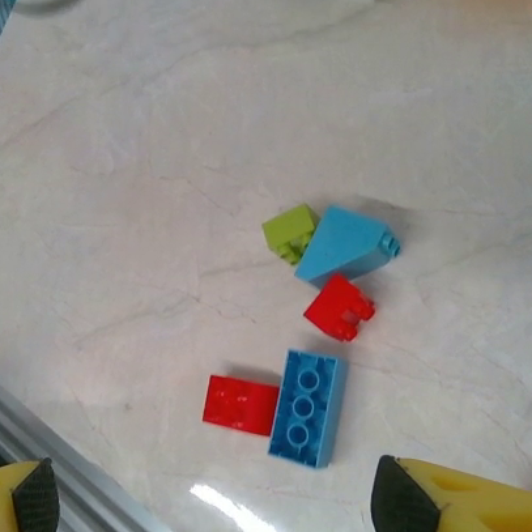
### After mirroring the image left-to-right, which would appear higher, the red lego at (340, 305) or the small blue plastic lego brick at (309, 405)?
the red lego

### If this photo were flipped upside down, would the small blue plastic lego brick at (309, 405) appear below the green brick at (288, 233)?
no

